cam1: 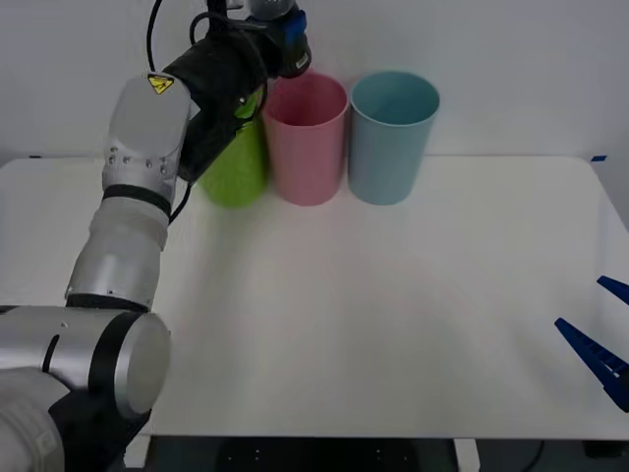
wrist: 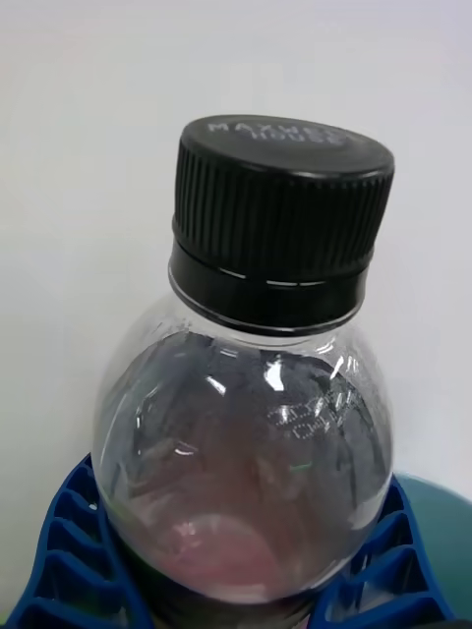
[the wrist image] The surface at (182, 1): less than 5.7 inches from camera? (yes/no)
No.
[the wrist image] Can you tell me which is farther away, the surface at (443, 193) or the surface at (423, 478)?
surface at (423, 478)
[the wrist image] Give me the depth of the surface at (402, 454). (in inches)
13.7
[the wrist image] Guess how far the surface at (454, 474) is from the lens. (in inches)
14.3
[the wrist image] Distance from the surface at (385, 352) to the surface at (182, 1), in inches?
10.6
